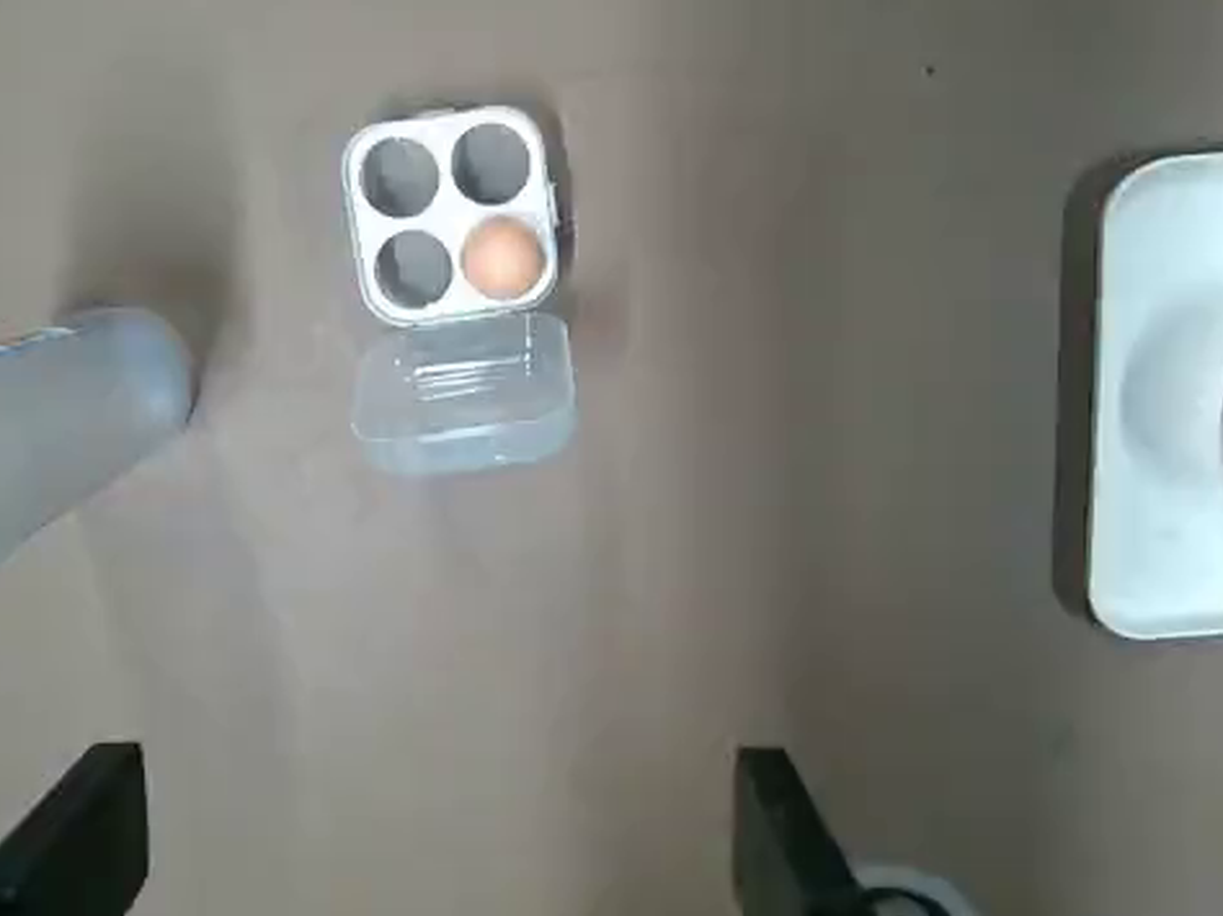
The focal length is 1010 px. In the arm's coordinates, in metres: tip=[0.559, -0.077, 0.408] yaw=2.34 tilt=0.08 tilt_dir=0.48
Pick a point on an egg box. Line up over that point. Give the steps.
Egg box: at (470, 390)
Going straight down, the gripper lands at: (507, 421)
Gap right in the image ≈ -0.022 m
Gap up in the image ≈ -0.001 m
Image right, in the arm's axes = (cos(yaw), sin(yaw)) = (cos(2.34), sin(2.34)) = (-0.696, 0.718)
Image up, in the arm's axes = (-sin(yaw), cos(yaw)) = (-0.718, -0.696)
Move = gap right * image right + gap up * image up = -0.022 * (-0.696, 0.718) + (-0.001) * (-0.718, -0.696) = (0.016, -0.015) m
Goal = tip + move = (0.559, -0.077) + (0.016, -0.015) = (0.575, -0.092) m
Distance to move = sqrt(0.016^2 + (-0.015)^2) = 0.022 m
Lined up before the move (within 0.02 m)? 0.022 >= 0.02, so no
